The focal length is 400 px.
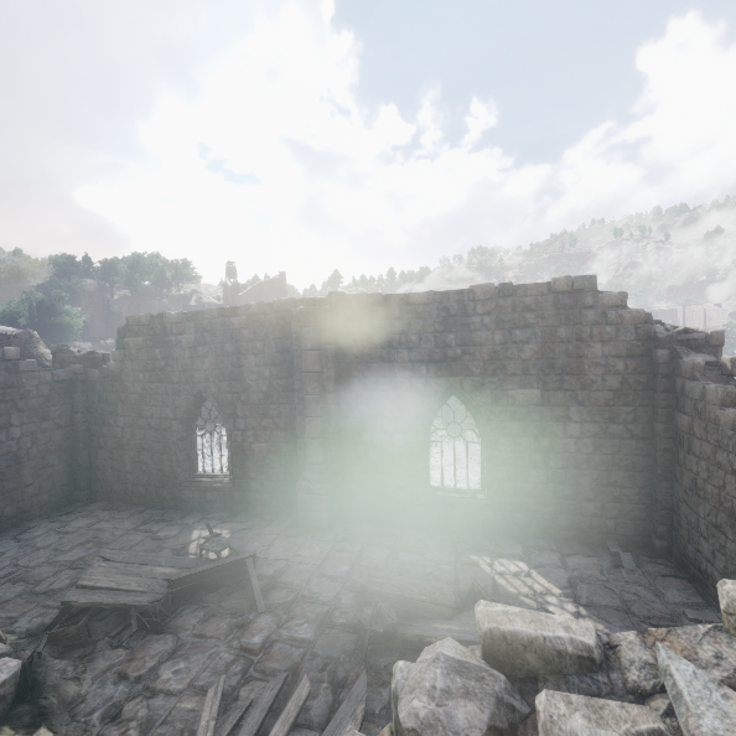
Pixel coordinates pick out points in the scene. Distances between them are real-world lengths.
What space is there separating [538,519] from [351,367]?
21.9 ft

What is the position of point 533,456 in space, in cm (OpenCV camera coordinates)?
(445, 238, 1070)

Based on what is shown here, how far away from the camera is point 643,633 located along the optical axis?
6.79ft

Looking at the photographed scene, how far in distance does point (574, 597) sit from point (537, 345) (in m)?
5.81

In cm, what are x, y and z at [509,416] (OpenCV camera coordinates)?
(385, 132, 1078)

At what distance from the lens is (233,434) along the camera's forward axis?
13260 mm

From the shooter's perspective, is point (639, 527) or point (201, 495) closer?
point (639, 527)

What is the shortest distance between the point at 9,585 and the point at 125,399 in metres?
6.14

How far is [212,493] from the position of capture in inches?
539

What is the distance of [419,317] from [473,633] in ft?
24.5

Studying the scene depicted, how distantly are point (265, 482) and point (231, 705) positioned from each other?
7072mm

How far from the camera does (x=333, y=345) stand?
1178cm

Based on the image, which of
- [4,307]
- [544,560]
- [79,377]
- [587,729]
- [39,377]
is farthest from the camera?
[4,307]

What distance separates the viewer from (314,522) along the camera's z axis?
1186 centimetres

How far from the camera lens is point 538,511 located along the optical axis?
35.4ft

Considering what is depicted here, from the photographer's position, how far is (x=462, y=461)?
33.4m

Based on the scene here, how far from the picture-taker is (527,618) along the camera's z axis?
7.11ft

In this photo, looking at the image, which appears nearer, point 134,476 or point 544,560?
point 544,560

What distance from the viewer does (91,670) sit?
7169 mm

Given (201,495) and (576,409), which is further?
(201,495)

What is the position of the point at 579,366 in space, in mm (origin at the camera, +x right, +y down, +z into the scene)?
(5489, -54, 10273)

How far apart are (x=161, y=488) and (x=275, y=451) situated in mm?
4815

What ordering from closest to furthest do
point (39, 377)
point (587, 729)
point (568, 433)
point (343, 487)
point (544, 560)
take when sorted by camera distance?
point (587, 729) < point (544, 560) < point (568, 433) < point (343, 487) < point (39, 377)
